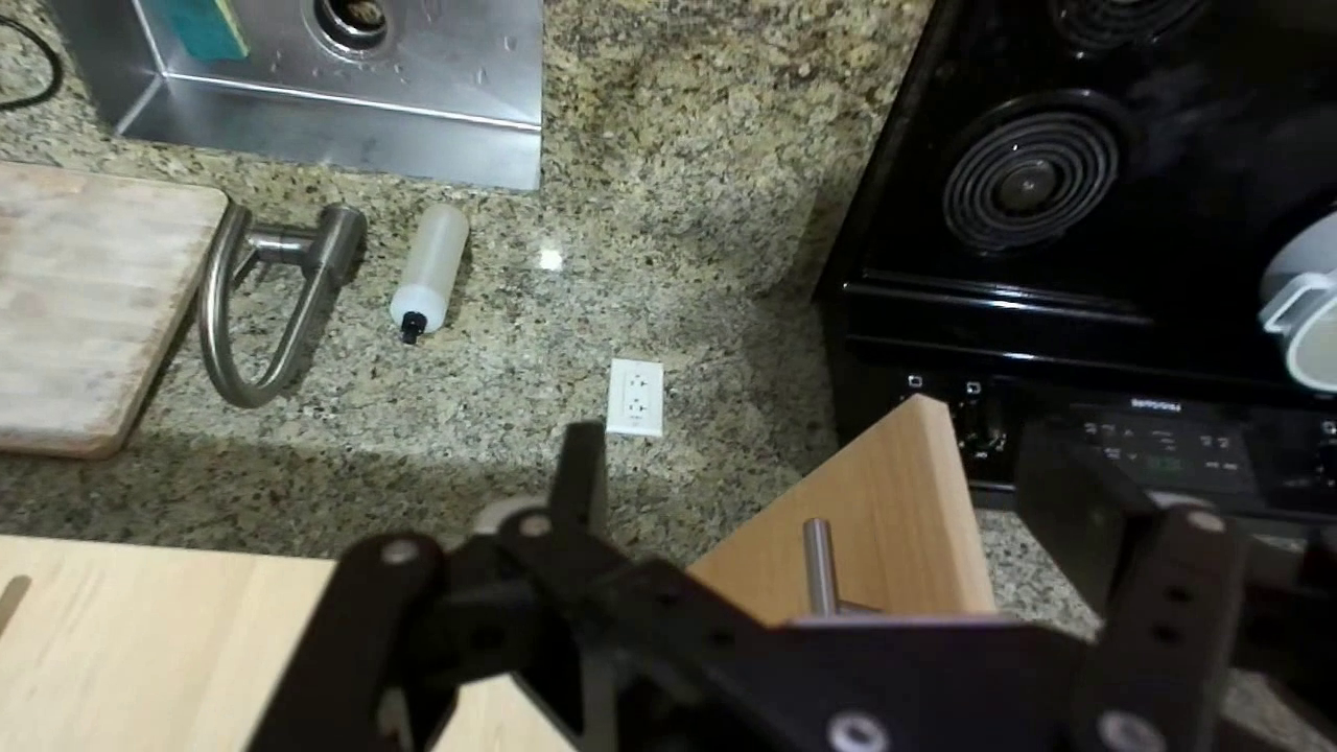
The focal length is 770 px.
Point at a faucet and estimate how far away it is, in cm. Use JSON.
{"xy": [332, 247], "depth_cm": 100.6}
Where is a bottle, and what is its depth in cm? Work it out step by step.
Pixel: (430, 262)
Opposite edges: (406, 265), (454, 282)
Apparent span = √((454 − 406)² + (282 − 265)²) = 51 px
Physical span ≈ 6.1 cm
Depth = focal length × physical span / apparent span = 770 × 6.1 / 51 = 92.1 cm
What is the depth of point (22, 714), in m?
0.41
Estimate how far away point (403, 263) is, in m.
1.07
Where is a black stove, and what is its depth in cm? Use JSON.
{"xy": [1045, 262], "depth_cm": 96.1}
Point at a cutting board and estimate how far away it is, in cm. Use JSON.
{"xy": [94, 314], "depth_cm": 89.6}
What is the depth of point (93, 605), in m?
0.45
